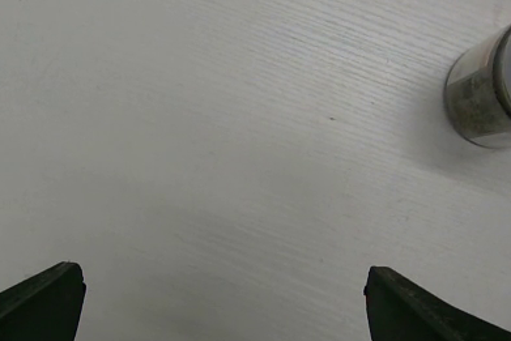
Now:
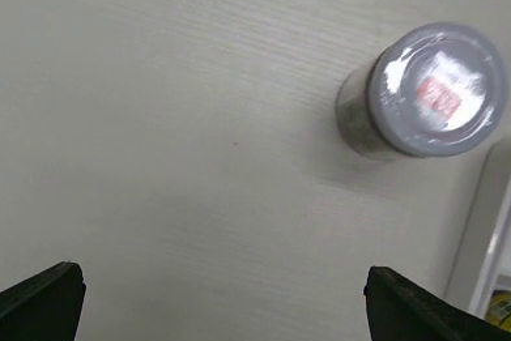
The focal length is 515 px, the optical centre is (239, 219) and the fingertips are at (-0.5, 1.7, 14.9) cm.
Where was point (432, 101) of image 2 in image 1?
out of view
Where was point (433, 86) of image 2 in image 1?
out of view
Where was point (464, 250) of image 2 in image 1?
out of view
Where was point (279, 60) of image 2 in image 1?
[386, 34]
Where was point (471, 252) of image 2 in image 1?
out of view
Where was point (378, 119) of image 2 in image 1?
[508, 90]
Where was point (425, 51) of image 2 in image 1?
out of view
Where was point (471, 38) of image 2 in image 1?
out of view
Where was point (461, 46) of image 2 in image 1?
out of view
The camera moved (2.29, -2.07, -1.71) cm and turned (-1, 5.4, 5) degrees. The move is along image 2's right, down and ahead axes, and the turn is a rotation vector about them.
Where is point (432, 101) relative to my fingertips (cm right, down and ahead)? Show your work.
Match in image 1: out of view, so can't triangulate
Estimated depth: about 23.4 cm
Right of the camera = (x - centre x) * depth / focal length = (432 - 239) * 23.4 / 515 = 8.8 cm
Down from the camera = (y - centre y) * depth / focal length = (101 - 219) * 23.4 / 515 = -5.4 cm
From the fingertips = (right, down, depth) - fingertips = (8.8, -5.4, 23.4) - (-0.5, 1.7, 14.9) = (9.3, -7.1, 8.5) cm
Would closing now pinch that exact spot? no
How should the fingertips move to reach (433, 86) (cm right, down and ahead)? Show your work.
Match in image 1: out of view, so can't triangulate
Estimated depth: about 23.3 cm
Right of the camera = (x - centre x) * depth / focal length = (433 - 239) * 23.3 / 515 = 8.8 cm
Down from the camera = (y - centre y) * depth / focal length = (86 - 219) * 23.3 / 515 = -6.0 cm
From the fingertips = (right, down, depth) - fingertips = (8.8, -6.0, 23.3) - (-0.5, 1.7, 14.9) = (9.3, -7.7, 8.4) cm
Would closing now pinch that exact spot? no
